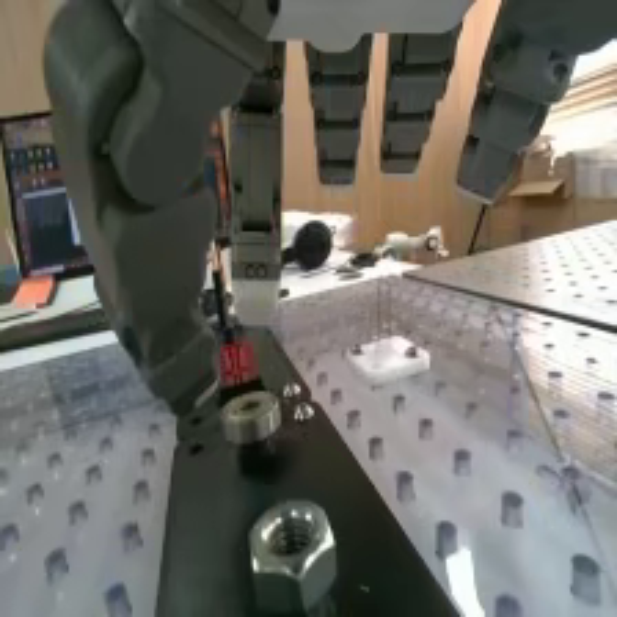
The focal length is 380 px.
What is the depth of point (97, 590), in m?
0.117
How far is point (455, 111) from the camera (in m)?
2.974
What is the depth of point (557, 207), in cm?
253.8
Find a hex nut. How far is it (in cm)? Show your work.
Position in the image: (301, 568)
Edges: (251, 561), (333, 552)
Span in pixels = √((333 - 251)² + (561 - 552)²) = 82 px
Actual span ≈ 1.8 cm
Distance = focal length · actual span / span in pixels = 380 · 1.8 / 82 = 8.3 cm
